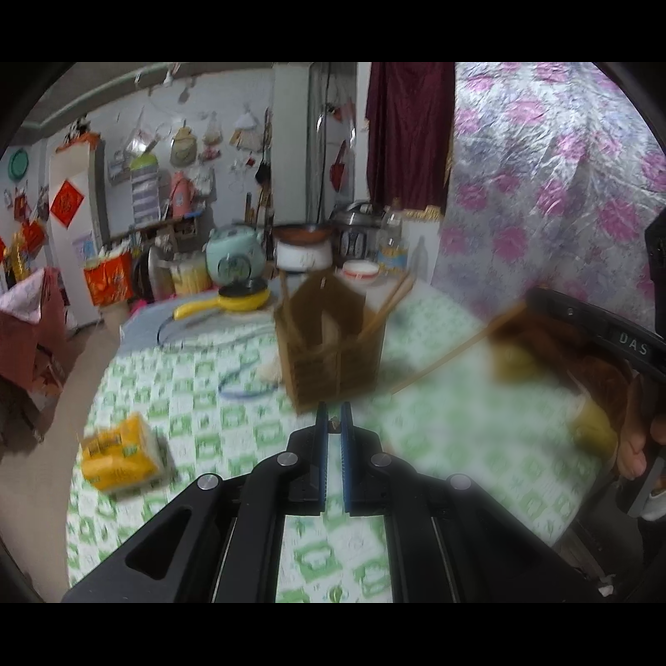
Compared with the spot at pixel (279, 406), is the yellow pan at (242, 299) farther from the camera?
Yes.
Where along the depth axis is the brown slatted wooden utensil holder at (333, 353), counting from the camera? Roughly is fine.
35 cm.
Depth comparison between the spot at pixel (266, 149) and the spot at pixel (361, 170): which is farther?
The spot at pixel (266, 149).
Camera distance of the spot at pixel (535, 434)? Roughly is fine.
32 cm.
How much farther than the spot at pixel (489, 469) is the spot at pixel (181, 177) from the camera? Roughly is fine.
109 cm.
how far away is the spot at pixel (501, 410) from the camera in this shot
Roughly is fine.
37 cm.
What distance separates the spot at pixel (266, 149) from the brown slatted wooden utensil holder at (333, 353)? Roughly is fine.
229 cm.
